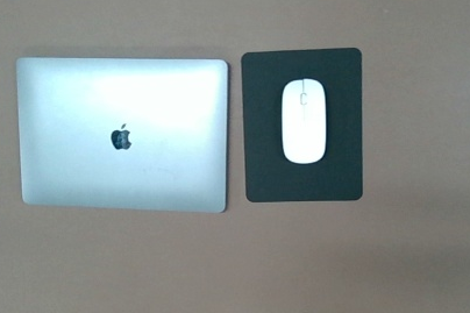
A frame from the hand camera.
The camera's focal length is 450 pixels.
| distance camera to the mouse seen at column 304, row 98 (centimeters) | 61.2 |
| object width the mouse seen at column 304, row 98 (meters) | 0.059 |
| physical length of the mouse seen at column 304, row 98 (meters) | 0.115 |
